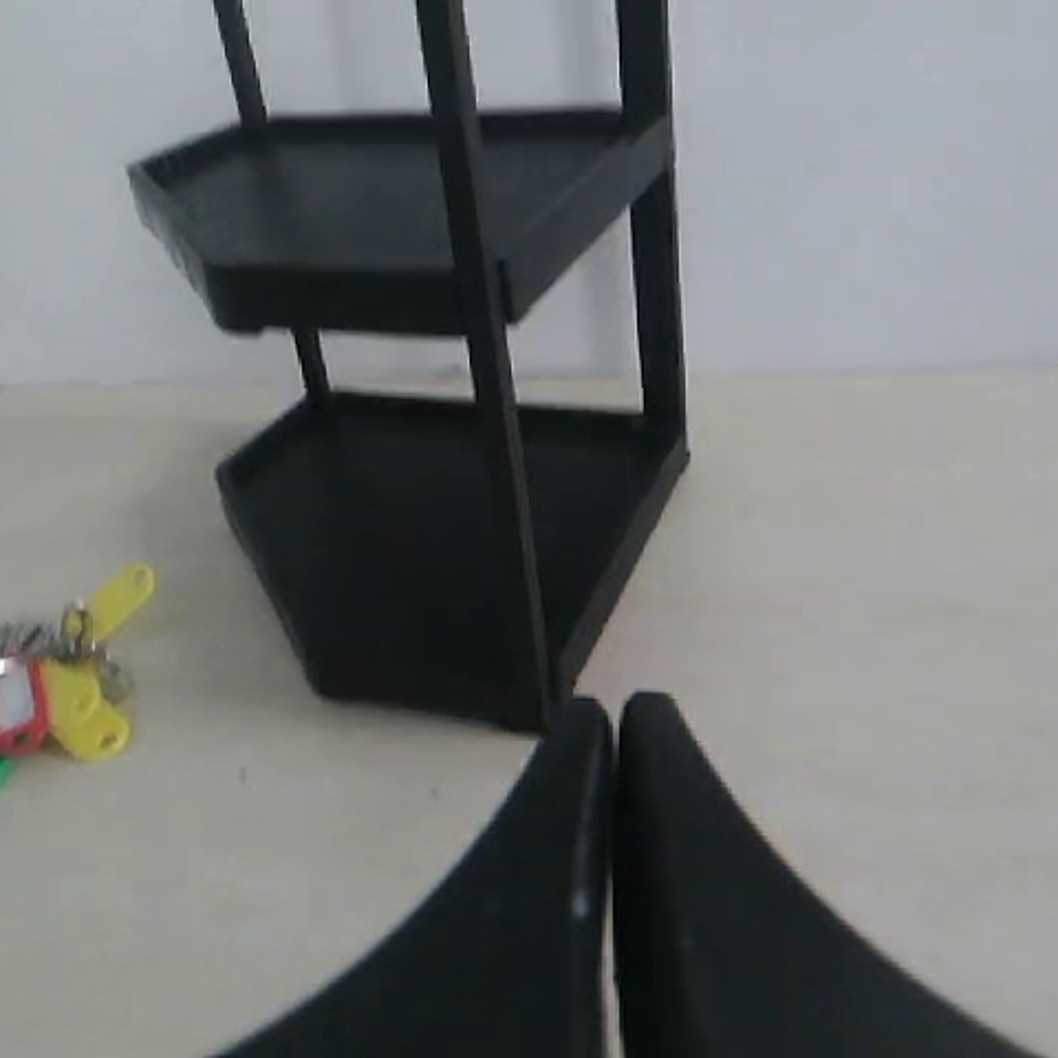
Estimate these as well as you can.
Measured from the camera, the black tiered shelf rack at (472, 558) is 20 in away.
